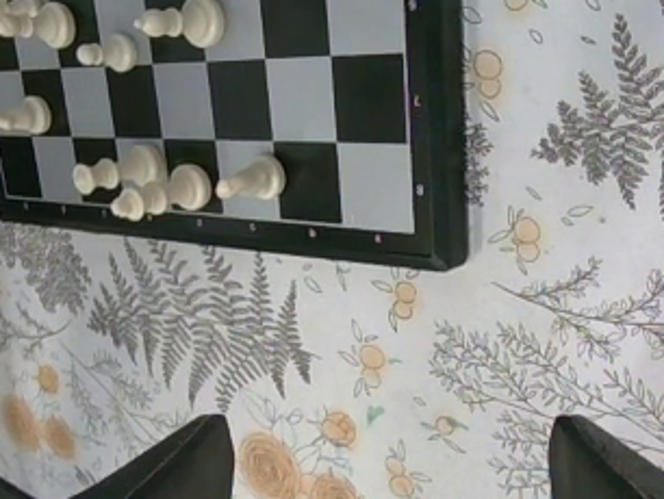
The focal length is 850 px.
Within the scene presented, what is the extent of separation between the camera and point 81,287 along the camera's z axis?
1.569 ft

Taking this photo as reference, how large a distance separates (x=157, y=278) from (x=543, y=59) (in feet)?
0.760

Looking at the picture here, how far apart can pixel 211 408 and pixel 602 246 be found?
0.755 ft

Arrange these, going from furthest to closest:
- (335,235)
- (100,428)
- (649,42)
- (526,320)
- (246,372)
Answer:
(100,428)
(246,372)
(335,235)
(526,320)
(649,42)

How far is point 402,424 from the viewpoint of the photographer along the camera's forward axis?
36.4cm

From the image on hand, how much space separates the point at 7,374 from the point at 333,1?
0.355 meters

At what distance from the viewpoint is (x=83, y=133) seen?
1.371 ft

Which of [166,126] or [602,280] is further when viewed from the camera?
[166,126]

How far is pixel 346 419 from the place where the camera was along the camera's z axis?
384mm

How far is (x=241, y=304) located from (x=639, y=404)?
0.191 m

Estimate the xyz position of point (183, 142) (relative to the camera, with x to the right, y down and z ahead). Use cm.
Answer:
(-6.4, -4.6, 37.9)

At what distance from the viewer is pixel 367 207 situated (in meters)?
0.328

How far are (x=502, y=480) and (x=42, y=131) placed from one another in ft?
0.907

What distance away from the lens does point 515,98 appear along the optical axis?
0.299 metres

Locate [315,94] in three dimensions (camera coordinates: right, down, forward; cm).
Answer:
(-0.6, -5.8, 33.0)

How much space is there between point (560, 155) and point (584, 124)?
0.044 feet

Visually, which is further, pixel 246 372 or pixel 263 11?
pixel 246 372

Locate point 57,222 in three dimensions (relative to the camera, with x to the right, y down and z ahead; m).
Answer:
(-0.140, -0.013, 0.449)

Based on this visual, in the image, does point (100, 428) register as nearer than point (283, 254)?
No

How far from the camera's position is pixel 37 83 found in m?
0.430

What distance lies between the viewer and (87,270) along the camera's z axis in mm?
472

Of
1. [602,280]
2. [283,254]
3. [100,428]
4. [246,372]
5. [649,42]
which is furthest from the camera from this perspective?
[100,428]

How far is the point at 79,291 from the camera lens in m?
0.481
